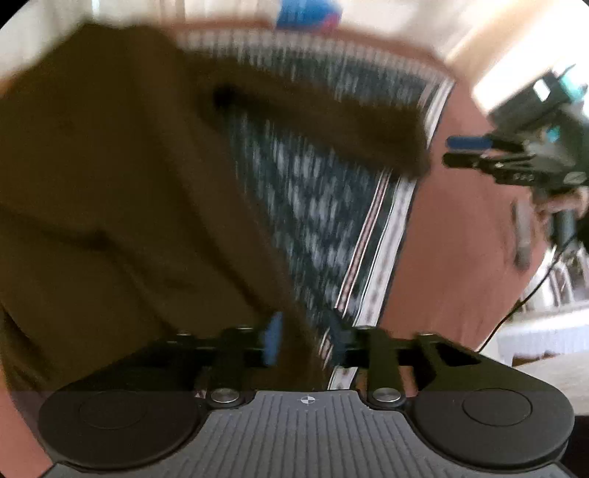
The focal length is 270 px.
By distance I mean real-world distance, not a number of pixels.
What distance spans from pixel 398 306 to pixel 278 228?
16.3 cm

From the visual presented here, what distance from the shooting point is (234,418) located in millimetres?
52

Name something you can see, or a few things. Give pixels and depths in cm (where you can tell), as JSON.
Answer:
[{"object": "dark patterned rug", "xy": [313, 205], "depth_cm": 31.4}, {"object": "black cable", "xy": [526, 299]}]

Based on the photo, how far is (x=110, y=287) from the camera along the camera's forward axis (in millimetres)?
207

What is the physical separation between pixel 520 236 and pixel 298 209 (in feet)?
1.560

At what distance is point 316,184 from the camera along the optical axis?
0.326 metres

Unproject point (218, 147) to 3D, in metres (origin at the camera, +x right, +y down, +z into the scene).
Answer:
(-0.100, -0.118, 0.295)

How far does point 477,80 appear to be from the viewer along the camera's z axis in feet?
1.854

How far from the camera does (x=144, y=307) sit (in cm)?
21.4

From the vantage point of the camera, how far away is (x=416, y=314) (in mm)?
304

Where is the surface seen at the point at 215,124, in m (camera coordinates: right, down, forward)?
(-0.111, -0.155, 0.308)

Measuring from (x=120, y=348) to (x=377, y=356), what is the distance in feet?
0.744

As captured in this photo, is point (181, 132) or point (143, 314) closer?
point (143, 314)

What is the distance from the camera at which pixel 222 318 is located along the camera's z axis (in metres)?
0.238

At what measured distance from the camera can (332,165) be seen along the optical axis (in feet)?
1.129

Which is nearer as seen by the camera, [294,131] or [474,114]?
[294,131]

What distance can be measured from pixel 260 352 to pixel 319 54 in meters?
0.522

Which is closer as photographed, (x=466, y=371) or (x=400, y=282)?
(x=466, y=371)
